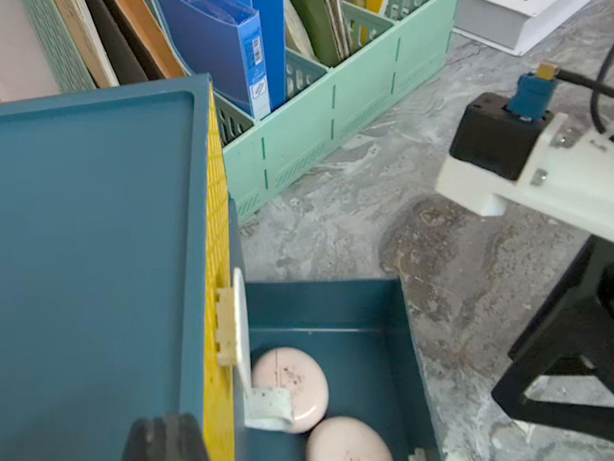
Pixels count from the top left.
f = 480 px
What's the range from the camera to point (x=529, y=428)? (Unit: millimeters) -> about 350 millimeters
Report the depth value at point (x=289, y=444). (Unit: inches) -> about 12.3 inches
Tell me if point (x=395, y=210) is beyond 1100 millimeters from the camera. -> no
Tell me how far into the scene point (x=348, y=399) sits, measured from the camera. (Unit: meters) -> about 0.330 meters
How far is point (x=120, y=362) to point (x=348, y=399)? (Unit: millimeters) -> about 222 millimeters
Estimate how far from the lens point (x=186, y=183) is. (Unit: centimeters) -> about 16.1 centimeters
